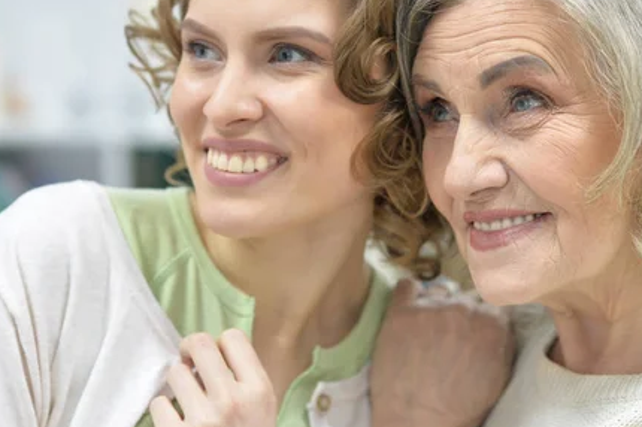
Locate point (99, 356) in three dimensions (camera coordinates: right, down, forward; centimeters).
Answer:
(-30, 19, 152)

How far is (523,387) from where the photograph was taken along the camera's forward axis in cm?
166

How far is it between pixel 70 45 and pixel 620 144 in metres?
3.21

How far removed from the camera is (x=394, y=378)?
169 centimetres

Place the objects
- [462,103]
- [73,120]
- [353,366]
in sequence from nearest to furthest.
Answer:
[462,103] → [353,366] → [73,120]

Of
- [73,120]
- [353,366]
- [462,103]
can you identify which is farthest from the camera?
[73,120]

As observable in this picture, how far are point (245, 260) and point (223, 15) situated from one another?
36cm

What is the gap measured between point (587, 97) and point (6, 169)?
10.4ft

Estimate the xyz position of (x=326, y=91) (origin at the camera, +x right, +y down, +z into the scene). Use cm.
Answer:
(1, -16, 153)

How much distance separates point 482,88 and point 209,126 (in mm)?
372

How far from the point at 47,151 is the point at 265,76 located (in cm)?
298

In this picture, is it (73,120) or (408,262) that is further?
(73,120)

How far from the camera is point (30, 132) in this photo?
3945mm

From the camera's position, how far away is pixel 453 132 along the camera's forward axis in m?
1.51

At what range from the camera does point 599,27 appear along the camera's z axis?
1324 millimetres

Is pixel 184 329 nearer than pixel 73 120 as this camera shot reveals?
Yes

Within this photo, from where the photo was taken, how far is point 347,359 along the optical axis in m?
1.72

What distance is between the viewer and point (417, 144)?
5.36ft

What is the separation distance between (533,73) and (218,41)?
425 millimetres

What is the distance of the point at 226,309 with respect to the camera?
64.7 inches

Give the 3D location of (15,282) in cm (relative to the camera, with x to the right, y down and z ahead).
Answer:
(-39, 9, 145)

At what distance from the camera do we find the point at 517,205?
55.5 inches

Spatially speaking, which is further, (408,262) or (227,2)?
(408,262)
